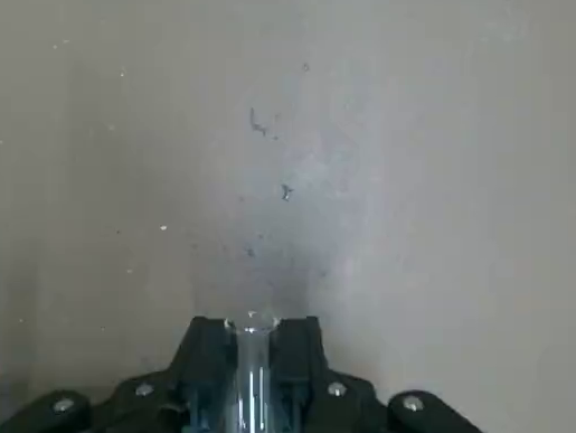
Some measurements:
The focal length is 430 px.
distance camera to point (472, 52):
20.9 cm
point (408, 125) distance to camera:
20.3 cm
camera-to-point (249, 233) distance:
19.6 cm
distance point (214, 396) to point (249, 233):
9.8 cm
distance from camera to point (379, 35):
20.9 cm
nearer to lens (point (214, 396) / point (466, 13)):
point (214, 396)
